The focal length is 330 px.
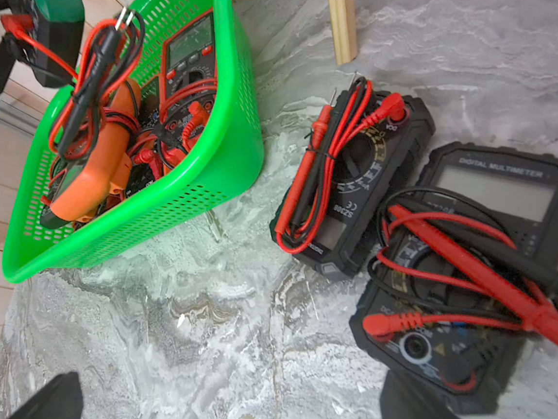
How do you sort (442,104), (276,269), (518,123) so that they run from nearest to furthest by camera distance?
(518,123) → (442,104) → (276,269)

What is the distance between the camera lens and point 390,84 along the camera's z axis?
0.865 feet

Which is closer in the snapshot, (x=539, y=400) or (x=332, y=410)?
(x=539, y=400)

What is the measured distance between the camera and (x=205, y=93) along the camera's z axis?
0.283 metres

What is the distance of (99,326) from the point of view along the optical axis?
1.245ft

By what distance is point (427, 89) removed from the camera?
0.247 metres

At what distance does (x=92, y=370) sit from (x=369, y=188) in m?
0.366

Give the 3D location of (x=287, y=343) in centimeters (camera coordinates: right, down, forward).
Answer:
(0.4, 9.2, 24.3)

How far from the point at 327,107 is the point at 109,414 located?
349mm

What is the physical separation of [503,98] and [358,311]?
0.497 ft

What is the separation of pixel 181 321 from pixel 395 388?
0.253 m

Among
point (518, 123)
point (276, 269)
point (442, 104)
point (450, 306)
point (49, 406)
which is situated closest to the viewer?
point (49, 406)

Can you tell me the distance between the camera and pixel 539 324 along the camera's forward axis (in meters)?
0.138

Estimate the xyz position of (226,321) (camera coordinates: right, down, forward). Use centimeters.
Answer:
(-4.7, 9.0, 27.9)

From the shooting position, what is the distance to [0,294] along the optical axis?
0.588 meters

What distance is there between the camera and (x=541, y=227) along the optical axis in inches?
6.39

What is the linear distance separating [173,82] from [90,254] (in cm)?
20.6

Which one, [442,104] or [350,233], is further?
[442,104]

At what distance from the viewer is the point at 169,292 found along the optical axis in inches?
12.98

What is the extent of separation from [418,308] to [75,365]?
16.20 inches

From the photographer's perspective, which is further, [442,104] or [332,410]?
[442,104]

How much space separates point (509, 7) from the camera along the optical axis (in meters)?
0.234

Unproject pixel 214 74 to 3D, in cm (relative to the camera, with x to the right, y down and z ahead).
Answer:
(-6.3, -11.9, 30.2)
